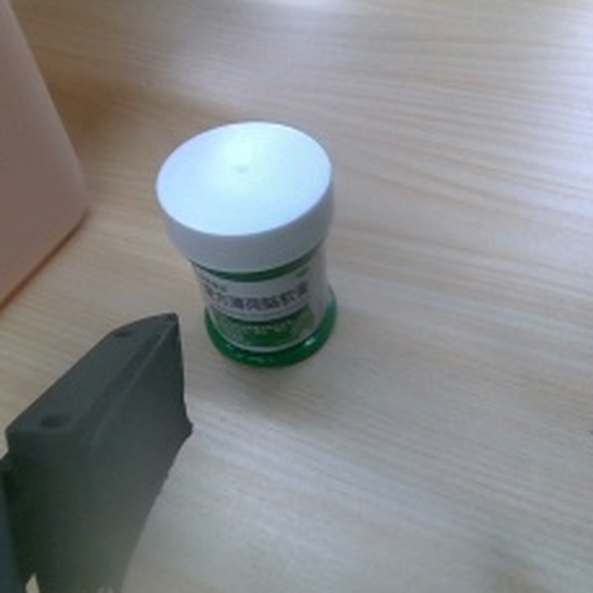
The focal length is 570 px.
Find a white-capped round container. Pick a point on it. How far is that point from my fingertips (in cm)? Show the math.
Where the fingertips would meet: at (385, 343), depth: about 11.2 cm
White-capped round container: at (244, 179), depth: about 12.7 cm
Ahead = object depth - fingertip depth = 12.7 - 11.2 = 1.5 cm
Right of the fingertips: about -3.1 cm
Down from the fingertips: about -3.6 cm
Straight-line distance = sqrt(ahead^2 + right^2 + down^2) = sqrt(1.5^2 + (-3.1)^2 + (-3.6)^2) = 5.0 cm
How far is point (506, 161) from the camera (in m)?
0.215
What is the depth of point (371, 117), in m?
0.233
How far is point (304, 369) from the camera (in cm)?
16.1
